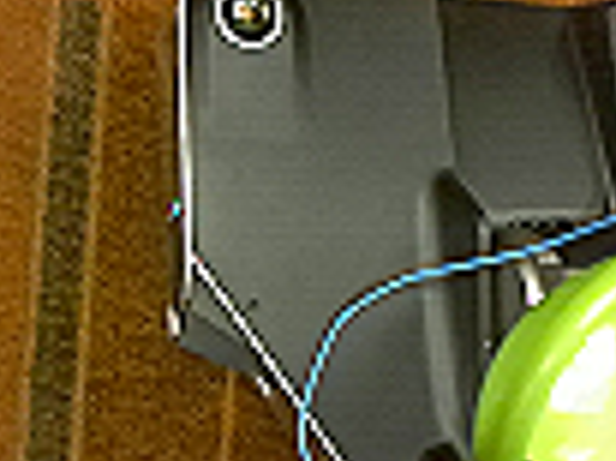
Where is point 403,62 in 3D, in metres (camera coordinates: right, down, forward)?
(0.086, -0.150, 0.479)

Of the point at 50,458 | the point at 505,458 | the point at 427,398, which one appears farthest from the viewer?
the point at 50,458

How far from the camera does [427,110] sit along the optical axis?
470mm

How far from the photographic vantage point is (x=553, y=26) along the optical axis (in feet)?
1.840

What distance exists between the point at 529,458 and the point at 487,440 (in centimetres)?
1.5

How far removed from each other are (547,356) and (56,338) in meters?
0.676

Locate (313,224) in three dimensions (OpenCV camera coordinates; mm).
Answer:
(6, -5, 431)

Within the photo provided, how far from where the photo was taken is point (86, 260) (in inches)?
27.51

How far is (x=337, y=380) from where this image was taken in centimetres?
39.6

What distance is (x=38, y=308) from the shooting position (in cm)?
69.1

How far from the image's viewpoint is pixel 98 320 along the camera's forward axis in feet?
2.294

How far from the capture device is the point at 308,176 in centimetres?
44.0

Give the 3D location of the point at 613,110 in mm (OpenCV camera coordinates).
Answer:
(319, -126, 536)

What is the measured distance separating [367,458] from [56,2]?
63.7 cm

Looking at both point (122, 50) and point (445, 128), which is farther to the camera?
point (122, 50)

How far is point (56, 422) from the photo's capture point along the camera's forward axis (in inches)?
27.21

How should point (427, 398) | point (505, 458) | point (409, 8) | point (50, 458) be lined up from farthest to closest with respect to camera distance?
point (50, 458)
point (409, 8)
point (427, 398)
point (505, 458)

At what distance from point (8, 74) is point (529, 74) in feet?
1.961

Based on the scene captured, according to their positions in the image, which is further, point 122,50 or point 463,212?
point 122,50

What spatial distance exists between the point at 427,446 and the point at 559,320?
0.297 meters

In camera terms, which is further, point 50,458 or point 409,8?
point 50,458

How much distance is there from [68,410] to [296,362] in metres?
0.424

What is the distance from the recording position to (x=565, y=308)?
0.129 metres
